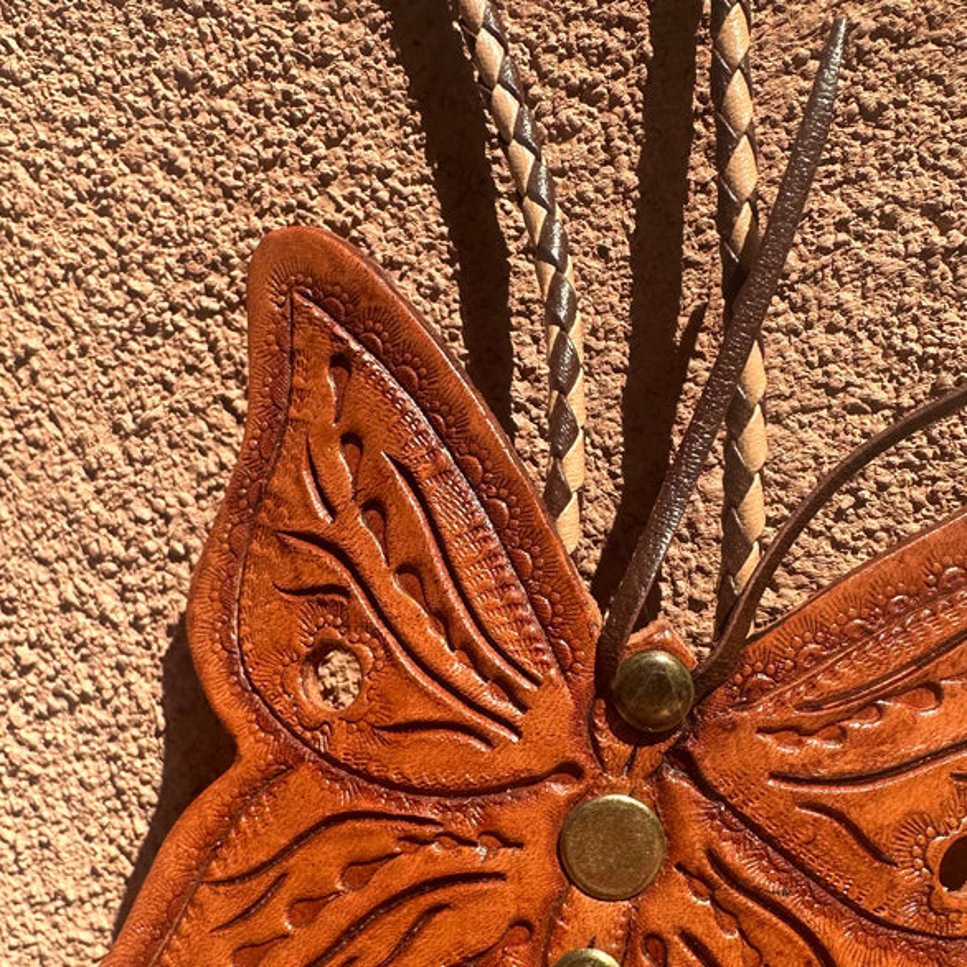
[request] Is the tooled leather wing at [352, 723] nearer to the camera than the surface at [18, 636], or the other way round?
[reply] The tooled leather wing at [352, 723], by the look of it.
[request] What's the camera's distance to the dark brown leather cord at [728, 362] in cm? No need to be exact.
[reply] Somewhere near 13 centimetres.
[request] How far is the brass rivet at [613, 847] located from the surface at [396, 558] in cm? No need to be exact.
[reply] Roughly 3 centimetres.
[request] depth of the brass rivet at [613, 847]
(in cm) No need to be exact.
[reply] Estimated at 13 centimetres.
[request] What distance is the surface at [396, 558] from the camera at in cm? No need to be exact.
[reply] That's 13 centimetres.
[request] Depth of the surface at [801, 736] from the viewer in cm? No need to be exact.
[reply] That's 13 centimetres.
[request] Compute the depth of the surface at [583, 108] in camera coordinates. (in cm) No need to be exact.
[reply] Somewhere near 14 centimetres.
